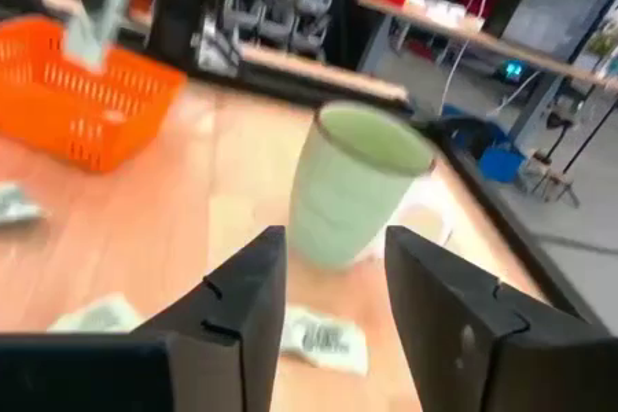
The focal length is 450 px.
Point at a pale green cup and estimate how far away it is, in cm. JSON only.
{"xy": [333, 234], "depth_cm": 30.2}
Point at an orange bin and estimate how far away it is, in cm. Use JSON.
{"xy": [85, 116], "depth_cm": 31.1}
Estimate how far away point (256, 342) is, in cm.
6.8
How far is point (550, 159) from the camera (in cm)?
280.2
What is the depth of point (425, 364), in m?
0.082
